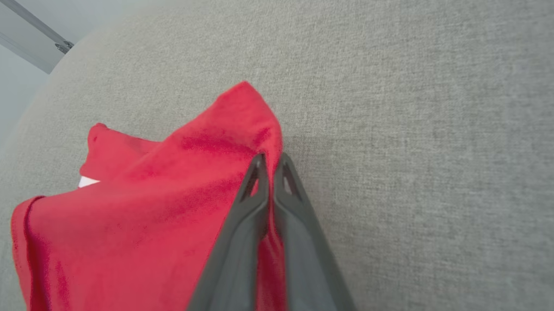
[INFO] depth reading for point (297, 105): 0.167 m
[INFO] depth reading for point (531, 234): 0.102 m
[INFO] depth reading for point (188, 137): 0.149 m
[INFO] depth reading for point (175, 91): 0.231 m
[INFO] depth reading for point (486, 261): 0.105 m
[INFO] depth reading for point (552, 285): 0.095 m
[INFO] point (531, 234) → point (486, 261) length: 0.019 m
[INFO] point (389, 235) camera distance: 0.121 m
